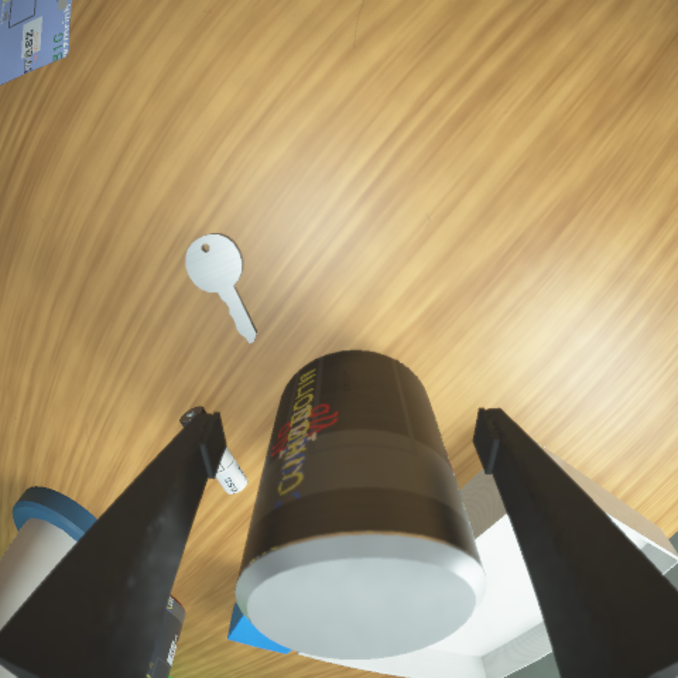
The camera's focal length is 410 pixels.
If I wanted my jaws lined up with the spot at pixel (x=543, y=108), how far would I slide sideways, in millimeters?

83 mm to the right

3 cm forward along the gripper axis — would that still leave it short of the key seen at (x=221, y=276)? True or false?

true

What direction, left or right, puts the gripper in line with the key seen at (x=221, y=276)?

left

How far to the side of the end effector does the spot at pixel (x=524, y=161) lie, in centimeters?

7.5 cm to the right

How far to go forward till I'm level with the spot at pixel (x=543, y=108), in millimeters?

~54 mm

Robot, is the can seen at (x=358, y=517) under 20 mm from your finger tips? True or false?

false

